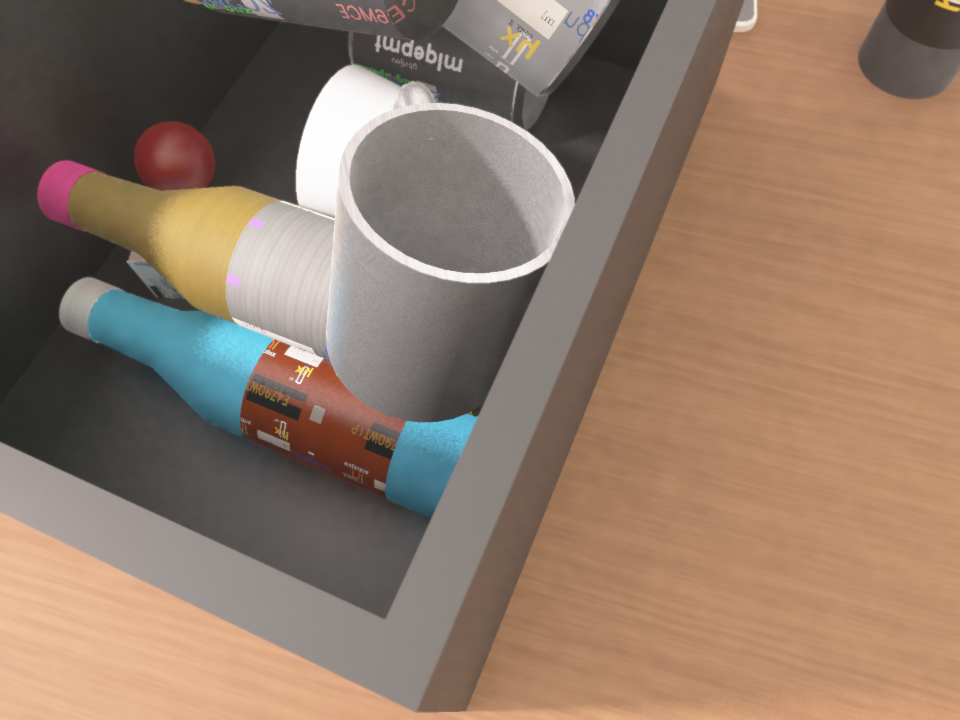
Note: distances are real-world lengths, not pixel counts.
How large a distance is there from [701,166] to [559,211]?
0.27 metres

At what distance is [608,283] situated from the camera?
218mm

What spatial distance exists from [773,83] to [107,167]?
1.327 feet

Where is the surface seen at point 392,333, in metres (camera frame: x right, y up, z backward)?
(-0.026, 0.008, -0.225)

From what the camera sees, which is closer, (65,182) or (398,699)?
(398,699)

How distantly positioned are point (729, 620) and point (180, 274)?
293 mm

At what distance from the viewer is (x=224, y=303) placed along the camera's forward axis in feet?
1.08

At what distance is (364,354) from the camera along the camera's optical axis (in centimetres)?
24.2

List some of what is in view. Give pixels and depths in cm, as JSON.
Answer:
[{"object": "ball", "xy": [174, 157], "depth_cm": 39.0}]

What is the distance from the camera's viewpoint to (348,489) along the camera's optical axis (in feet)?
1.26

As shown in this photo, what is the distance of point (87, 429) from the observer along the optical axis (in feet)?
1.32

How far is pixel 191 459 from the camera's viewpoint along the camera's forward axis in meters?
0.39

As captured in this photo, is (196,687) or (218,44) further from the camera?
(218,44)

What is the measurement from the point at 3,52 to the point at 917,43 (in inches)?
18.96

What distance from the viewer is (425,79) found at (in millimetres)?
438

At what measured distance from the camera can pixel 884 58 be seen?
47.1cm

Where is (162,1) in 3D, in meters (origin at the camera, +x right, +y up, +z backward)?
(-0.171, 0.193, -0.414)

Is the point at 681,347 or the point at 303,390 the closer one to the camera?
the point at 303,390
